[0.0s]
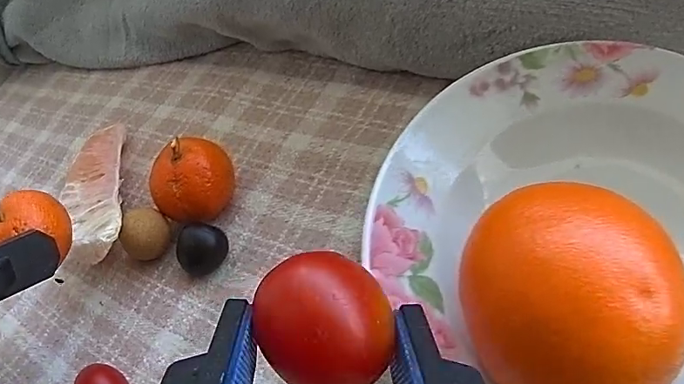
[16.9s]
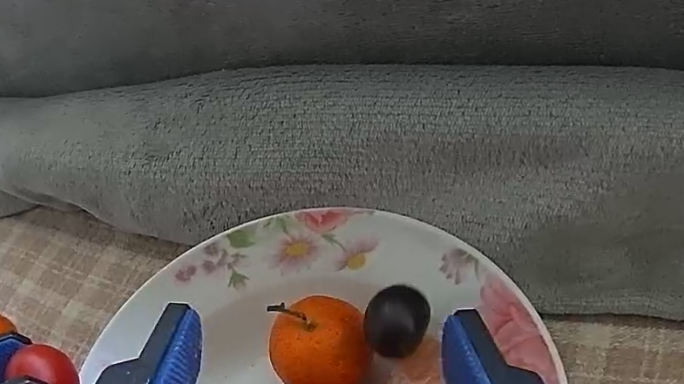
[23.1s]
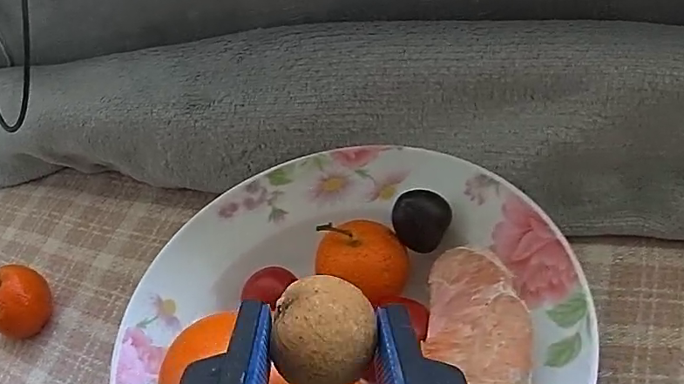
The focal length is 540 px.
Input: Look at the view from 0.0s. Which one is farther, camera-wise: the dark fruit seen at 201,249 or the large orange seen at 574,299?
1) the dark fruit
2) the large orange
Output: 1)
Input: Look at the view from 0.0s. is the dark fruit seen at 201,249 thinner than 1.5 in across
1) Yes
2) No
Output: 1)
